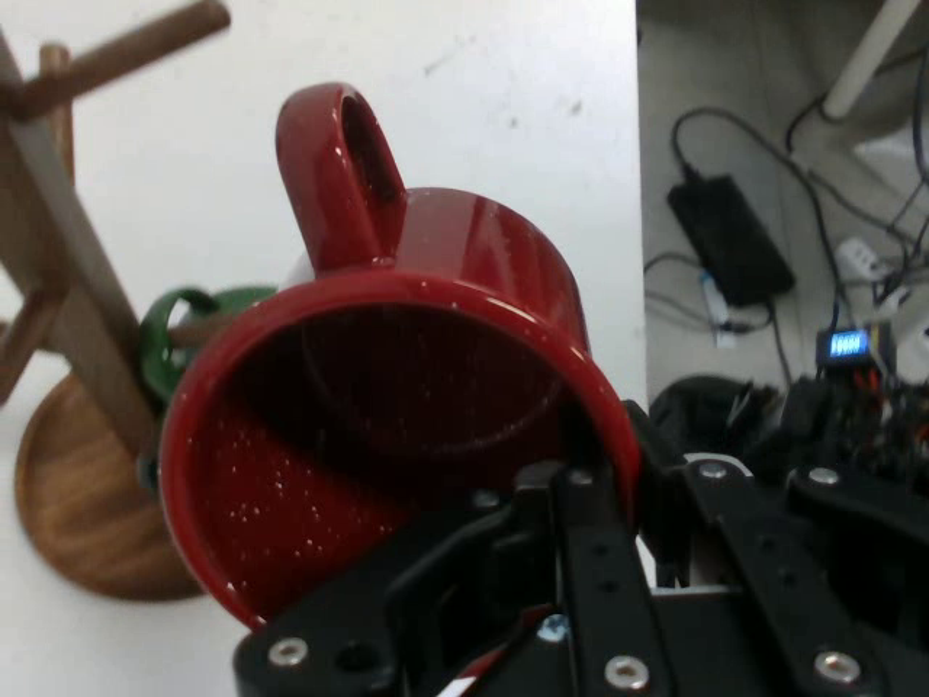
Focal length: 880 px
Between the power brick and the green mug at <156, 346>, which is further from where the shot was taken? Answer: the power brick
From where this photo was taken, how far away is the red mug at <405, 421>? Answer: 23.3 cm
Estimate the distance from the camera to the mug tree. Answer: 26.7 cm
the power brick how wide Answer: 9.6 cm
